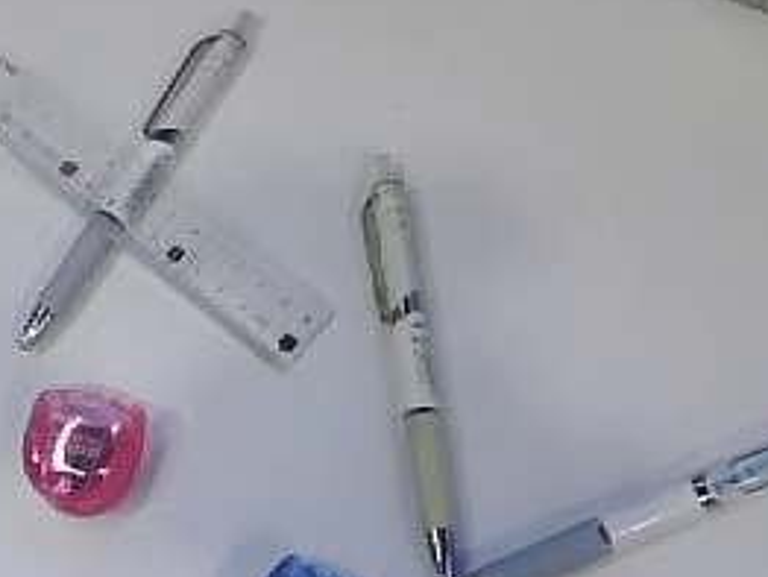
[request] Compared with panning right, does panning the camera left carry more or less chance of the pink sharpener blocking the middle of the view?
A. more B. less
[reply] A
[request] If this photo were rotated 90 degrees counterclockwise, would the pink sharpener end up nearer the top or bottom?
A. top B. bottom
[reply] B
